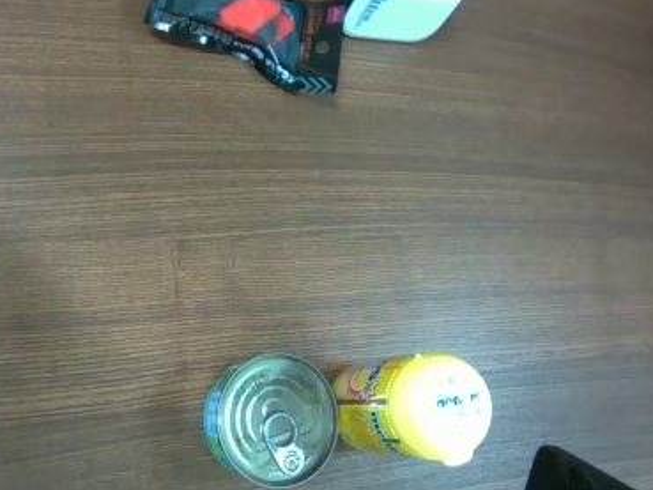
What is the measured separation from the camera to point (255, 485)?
33.8 centimetres

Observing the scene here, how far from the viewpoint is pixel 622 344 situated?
51.8 centimetres

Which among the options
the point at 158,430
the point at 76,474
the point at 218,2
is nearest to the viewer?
the point at 76,474

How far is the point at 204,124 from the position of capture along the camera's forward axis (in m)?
0.387

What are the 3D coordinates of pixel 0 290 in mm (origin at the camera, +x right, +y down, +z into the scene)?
(-183, 25, 299)

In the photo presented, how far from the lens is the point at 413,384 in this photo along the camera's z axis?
304 mm

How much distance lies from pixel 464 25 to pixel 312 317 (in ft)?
1.011

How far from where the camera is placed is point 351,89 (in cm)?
45.4

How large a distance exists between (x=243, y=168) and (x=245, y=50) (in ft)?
0.278

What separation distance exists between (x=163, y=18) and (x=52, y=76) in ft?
0.274

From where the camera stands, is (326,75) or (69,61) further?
(326,75)

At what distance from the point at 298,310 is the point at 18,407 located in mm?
181

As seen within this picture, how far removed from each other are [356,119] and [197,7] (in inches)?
5.57

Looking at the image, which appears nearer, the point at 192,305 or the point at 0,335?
the point at 0,335

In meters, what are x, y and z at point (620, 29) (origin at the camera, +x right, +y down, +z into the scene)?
(0.292, -0.217, 0.638)

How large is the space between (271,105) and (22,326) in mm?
227

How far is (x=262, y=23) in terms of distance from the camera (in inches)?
16.07

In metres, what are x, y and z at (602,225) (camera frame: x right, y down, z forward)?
(0.240, -0.016, 0.546)

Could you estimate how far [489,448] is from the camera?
0.426m

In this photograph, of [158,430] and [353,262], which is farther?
[353,262]

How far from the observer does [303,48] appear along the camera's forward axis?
42.7 centimetres

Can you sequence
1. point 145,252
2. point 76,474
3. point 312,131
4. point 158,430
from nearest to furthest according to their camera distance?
point 76,474 → point 158,430 → point 145,252 → point 312,131

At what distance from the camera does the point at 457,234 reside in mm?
465
